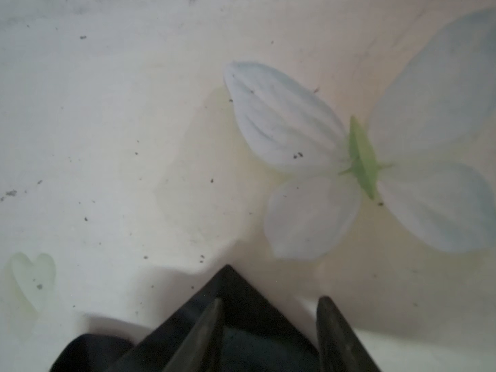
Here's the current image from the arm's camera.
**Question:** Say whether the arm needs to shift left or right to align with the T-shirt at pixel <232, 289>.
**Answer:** left

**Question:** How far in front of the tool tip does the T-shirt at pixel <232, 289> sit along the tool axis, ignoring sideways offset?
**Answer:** 1.0 cm

